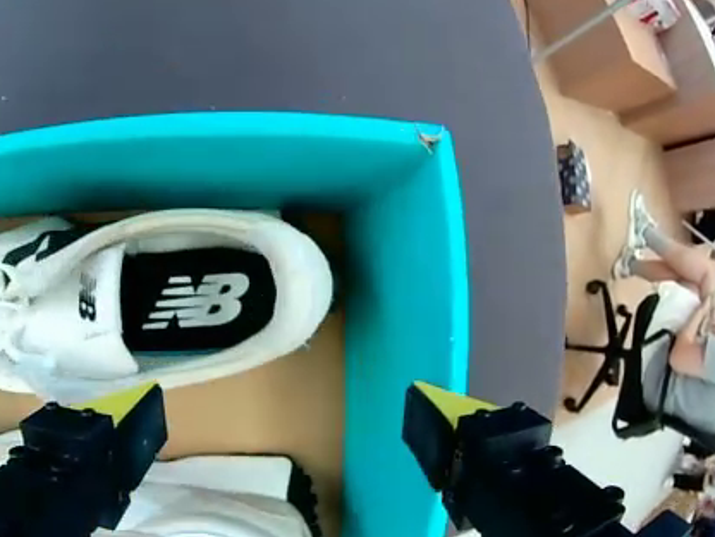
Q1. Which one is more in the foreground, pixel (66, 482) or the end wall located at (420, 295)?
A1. Pixel (66, 482).

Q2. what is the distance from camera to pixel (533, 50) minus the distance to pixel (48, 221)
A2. 45.4 inches.

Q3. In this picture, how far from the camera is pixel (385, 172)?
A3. 6.0 inches.

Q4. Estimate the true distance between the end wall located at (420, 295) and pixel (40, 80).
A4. 12.7 inches.

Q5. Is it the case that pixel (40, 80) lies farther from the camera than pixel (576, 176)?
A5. No.

